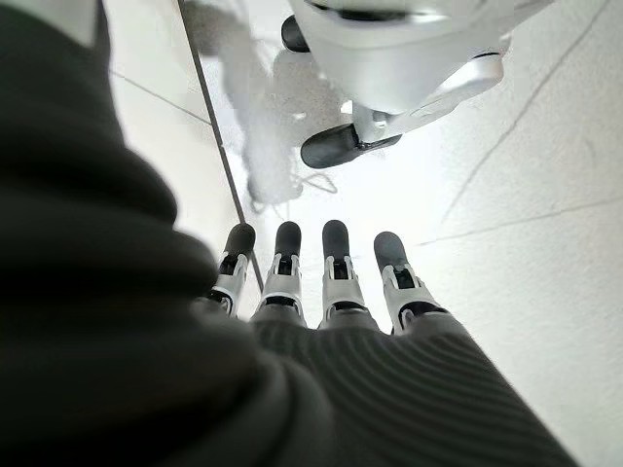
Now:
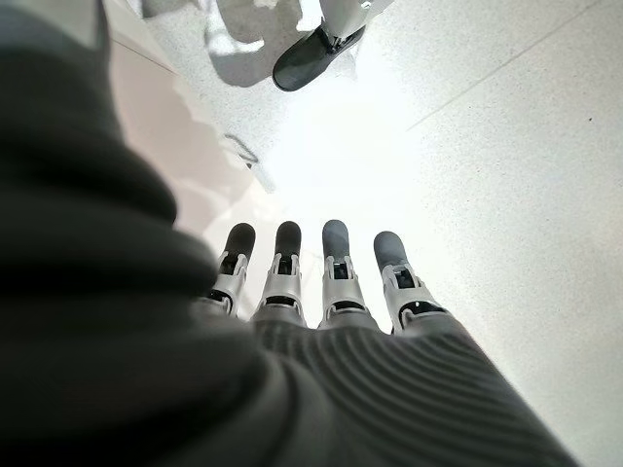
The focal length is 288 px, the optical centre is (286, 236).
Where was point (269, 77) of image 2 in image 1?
[297, 149]
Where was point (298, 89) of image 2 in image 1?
[321, 168]
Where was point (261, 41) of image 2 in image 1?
[302, 115]
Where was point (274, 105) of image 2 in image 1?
[294, 175]
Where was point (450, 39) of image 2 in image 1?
[488, 172]
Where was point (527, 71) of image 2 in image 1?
[566, 231]
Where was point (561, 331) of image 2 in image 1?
out of view
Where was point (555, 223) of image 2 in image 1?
[558, 405]
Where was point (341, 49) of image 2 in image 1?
[371, 147]
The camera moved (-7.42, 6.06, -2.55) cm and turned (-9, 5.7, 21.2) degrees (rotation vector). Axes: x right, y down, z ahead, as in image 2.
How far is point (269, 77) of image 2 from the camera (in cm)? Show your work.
Match in image 1: (297, 149)
Lens distortion: small
Corrected for the turn = (297, 149) rotated by (9, -5.7, -21.2) degrees = (226, 104)
Parallax in x = 226 - 269 = -43 px
Pixels from centre = 226 - 286 = -60 px
Depth = (focal length * move right - pixels from centre * move ahead) / parallax = (288 * (-7.42) - (-60) * (-2.55)) / (-43) = (-2136.96 - 153) / (-43) = -2289.96 / (-43) = 53.3 cm
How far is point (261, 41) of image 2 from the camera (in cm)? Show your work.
Match in image 1: (302, 115)
Lens distortion: small
Corrected for the turn = (302, 115) rotated by (9, -5.7, -21.2) degrees = (216, 66)
Parallax in x = 216 - 261 = -45 px
Pixels from centre = 216 - 286 = -70 px
Depth = (focal length * move right - pixels from centre * move ahead) / parallax = (288 * (-7.42) - (-70) * (-2.55)) / (-45) = (-2136.96 - 178.5) / (-45) = -2315.46 / (-45) = 51.5 cm
